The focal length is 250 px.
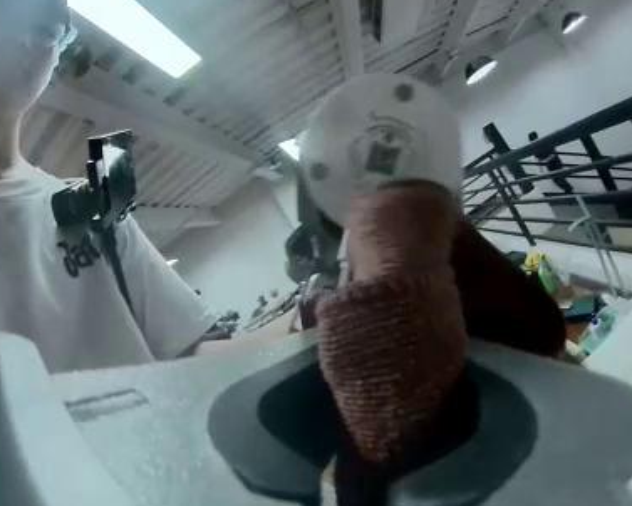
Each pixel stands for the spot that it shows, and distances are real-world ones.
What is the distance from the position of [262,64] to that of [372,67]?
190.5 cm

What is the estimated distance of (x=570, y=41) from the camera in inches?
95.94

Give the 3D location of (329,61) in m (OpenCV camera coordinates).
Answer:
(0.056, -2.272, 2.521)

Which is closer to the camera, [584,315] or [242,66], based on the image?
[584,315]

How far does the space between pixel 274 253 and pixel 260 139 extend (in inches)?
85.43

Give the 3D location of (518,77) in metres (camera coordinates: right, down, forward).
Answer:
(3.866, -3.342, 3.144)

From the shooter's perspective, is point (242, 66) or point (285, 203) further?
point (285, 203)

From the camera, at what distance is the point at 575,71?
8.581 ft

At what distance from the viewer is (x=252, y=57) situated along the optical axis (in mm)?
1974

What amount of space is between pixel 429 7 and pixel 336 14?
3.601 feet

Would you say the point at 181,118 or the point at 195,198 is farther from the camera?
the point at 195,198

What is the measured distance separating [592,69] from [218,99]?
7.225 meters

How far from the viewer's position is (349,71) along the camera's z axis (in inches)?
100.77

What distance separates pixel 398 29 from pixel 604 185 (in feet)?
13.944

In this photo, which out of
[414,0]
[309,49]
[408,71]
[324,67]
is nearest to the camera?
[414,0]

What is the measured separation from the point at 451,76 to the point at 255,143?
151.92 inches

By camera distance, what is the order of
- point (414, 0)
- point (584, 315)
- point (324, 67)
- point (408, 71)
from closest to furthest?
point (584, 315)
point (414, 0)
point (324, 67)
point (408, 71)

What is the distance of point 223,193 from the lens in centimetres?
485.7

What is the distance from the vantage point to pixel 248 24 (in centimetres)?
157.7

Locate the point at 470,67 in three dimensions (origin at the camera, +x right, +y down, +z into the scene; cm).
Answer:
(203.3, -251.3, 244.1)

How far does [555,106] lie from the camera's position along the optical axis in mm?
3006

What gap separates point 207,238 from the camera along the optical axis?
527.6cm

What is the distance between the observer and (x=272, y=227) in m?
4.951
